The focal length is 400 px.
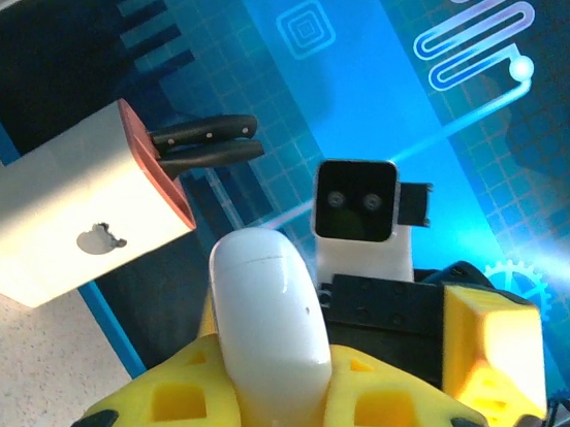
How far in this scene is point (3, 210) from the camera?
376 mm

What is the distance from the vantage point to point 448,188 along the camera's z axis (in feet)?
2.165

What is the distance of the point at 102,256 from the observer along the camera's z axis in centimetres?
41.7

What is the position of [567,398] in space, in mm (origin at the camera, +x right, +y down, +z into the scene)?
(496, 326, 700)

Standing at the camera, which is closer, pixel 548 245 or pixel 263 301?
pixel 263 301

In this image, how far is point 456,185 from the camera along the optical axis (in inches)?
26.01

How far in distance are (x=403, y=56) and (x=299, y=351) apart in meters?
0.663

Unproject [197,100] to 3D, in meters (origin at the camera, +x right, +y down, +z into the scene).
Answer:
(-0.135, -0.174, 0.623)

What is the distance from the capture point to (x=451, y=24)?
64.6cm

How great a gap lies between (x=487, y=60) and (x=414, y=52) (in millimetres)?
122

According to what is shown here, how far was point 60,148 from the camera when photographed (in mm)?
405

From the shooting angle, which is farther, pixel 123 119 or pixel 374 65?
pixel 374 65

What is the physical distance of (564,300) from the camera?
689mm

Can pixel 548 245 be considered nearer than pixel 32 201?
No

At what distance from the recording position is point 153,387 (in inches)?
2.63

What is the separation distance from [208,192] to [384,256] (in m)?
0.462

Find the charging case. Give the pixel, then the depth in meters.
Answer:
(263,327), 0.069 meters

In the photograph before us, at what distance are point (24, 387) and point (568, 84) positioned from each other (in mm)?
857
